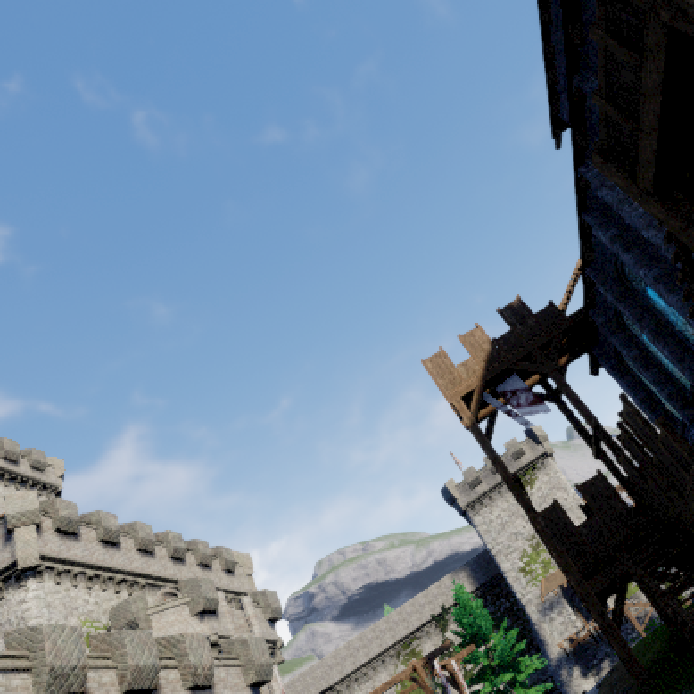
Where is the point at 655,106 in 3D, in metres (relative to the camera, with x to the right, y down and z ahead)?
(3.76, -2.91, 6.43)

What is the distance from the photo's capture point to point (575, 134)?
14674 millimetres

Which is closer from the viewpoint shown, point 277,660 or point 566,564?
point 566,564

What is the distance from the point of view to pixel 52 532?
105ft

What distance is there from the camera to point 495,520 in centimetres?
5249

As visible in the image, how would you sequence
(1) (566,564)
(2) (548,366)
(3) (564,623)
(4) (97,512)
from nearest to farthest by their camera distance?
(1) (566,564), (2) (548,366), (4) (97,512), (3) (564,623)

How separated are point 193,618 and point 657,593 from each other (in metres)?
26.5

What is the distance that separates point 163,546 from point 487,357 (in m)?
27.1

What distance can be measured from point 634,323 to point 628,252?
3.38 meters

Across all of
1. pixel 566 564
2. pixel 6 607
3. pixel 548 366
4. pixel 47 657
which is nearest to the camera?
pixel 566 564

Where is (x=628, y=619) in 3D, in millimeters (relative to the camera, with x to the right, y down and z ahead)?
(23745, 22858, 44094)

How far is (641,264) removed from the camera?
1566cm

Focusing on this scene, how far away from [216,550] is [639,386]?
3422 cm

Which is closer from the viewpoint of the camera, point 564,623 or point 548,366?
point 548,366

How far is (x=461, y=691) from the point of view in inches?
1202

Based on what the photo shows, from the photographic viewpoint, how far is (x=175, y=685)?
20.4 meters

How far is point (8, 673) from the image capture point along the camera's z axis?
51.8ft

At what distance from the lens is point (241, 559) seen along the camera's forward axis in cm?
4737

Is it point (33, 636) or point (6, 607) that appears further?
point (6, 607)

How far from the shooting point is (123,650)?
18924 mm

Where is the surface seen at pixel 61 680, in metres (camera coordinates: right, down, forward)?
(-7.33, 8.89, 16.42)

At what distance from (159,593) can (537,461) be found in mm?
34165

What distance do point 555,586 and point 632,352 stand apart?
34.4 metres
